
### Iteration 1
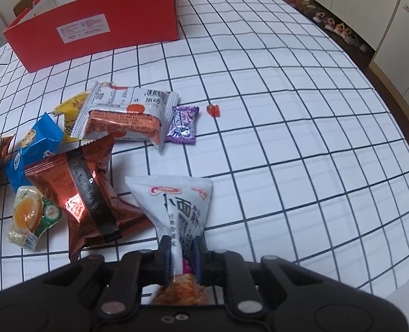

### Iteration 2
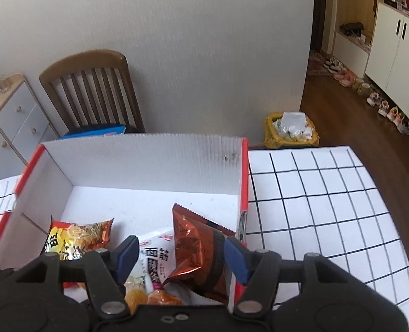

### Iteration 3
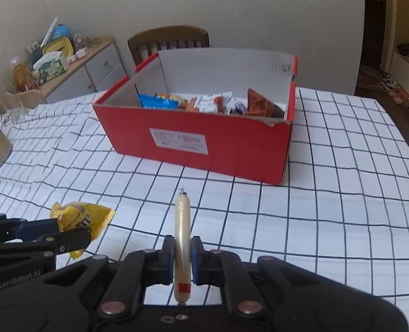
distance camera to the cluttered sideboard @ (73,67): 32.6 in.
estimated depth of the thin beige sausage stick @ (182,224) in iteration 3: 5.8 in.
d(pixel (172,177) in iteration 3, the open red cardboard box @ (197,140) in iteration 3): 3.1 in.
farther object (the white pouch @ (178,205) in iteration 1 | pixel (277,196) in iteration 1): Pixel (277,196) in iteration 1.
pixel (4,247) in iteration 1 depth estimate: 6.9 in.
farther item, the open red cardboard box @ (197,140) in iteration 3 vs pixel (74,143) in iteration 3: Pixel (74,143) in iteration 3.
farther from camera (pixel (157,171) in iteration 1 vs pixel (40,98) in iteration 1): Pixel (40,98) in iteration 1.
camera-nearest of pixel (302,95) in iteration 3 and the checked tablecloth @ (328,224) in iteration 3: The checked tablecloth @ (328,224) in iteration 3.
